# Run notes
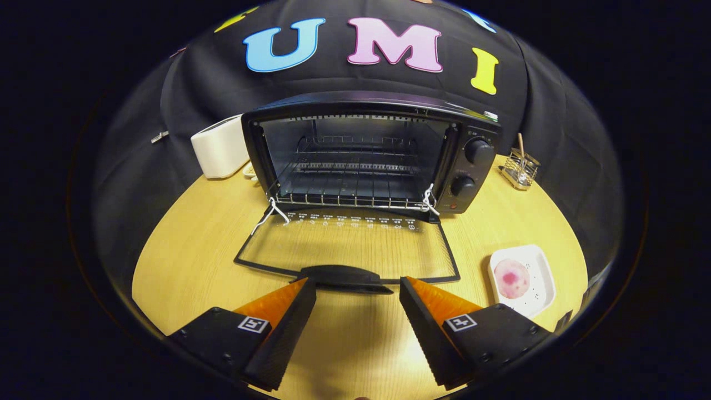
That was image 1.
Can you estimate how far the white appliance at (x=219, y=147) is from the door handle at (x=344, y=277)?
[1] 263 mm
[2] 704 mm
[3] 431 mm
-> 3
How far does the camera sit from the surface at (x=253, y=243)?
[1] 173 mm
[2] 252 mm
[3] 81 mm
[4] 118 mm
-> 2
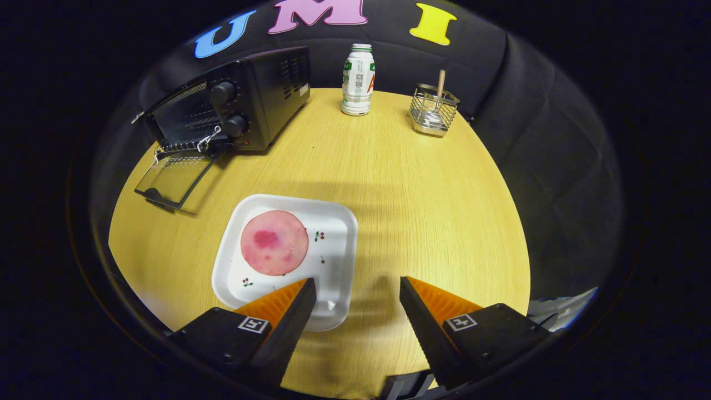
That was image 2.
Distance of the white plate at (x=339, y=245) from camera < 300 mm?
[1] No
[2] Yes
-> 2
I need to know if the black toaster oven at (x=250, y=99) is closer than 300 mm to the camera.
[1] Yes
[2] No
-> 1
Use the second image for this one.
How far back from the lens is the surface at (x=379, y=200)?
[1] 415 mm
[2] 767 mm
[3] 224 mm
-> 3
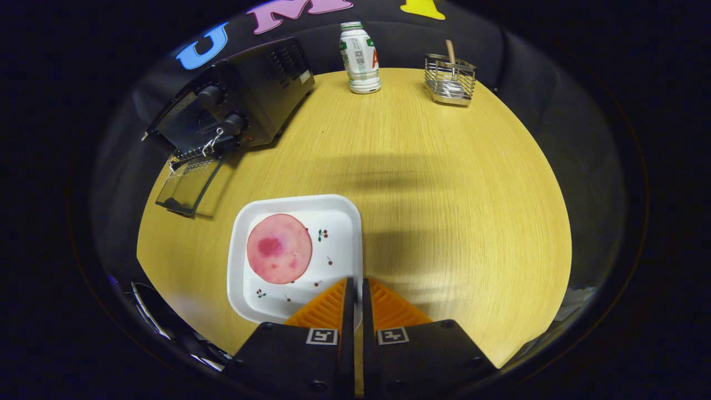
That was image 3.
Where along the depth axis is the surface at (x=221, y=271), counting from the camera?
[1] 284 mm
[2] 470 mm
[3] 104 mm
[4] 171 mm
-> 4
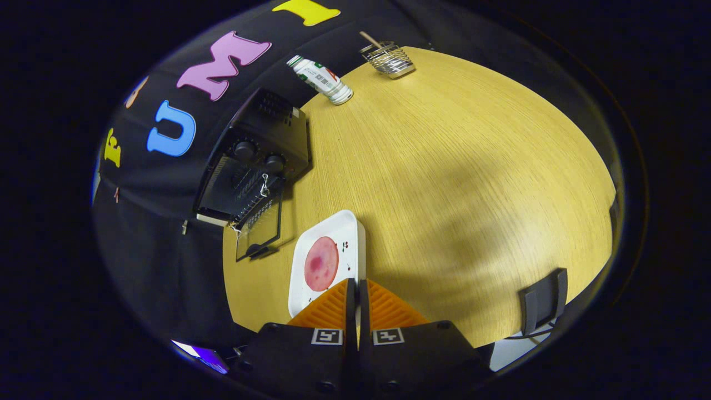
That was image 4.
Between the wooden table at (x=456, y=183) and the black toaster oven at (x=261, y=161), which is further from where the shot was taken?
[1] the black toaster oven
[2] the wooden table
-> 1
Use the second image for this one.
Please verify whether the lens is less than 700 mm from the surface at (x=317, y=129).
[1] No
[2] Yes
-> 2
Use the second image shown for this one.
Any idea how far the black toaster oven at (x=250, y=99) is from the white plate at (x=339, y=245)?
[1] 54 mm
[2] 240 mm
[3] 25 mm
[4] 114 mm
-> 2
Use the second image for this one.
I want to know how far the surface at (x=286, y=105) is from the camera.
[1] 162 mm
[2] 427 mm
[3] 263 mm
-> 3
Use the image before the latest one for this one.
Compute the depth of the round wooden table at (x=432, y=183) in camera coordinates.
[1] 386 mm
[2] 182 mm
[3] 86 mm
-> 2
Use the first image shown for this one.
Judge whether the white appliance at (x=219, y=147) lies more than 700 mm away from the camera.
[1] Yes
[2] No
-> 2
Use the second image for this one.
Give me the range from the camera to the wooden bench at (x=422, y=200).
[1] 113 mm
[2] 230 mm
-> 2
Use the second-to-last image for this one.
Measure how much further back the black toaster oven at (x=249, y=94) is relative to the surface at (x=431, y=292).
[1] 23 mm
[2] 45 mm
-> 1
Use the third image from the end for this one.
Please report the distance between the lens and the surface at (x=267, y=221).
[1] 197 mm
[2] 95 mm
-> 1
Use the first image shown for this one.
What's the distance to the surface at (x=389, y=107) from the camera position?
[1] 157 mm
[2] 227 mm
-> 1
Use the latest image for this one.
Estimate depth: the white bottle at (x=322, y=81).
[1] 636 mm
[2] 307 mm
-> 2
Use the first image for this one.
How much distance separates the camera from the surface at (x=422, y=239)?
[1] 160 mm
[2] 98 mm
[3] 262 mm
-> 3
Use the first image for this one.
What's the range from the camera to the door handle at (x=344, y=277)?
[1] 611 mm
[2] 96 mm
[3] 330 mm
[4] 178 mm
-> 4
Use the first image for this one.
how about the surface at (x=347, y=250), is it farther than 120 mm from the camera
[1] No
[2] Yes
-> 2
